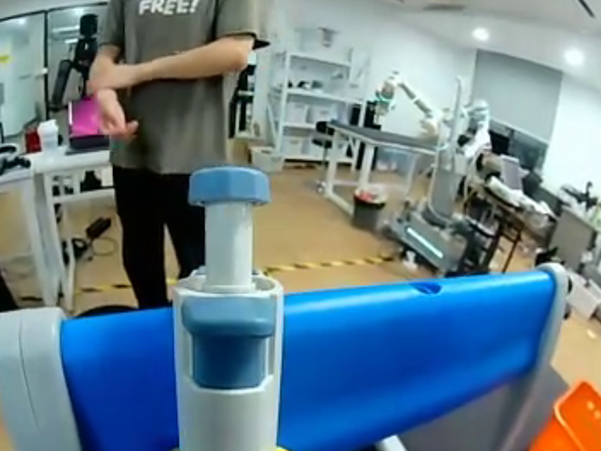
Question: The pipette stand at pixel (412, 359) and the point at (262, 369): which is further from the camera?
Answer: the pipette stand at pixel (412, 359)

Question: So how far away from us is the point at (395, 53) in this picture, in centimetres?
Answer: 479.4 cm

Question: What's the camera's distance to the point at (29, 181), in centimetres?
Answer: 115.3 cm

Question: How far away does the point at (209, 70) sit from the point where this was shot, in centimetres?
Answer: 80.8 cm

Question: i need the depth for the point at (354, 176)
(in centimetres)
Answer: 459.9 cm

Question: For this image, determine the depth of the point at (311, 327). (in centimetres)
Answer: 10.7 cm

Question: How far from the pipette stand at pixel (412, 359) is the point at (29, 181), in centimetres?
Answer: 152.1 cm

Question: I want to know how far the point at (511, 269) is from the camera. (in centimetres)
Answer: 304.6 cm

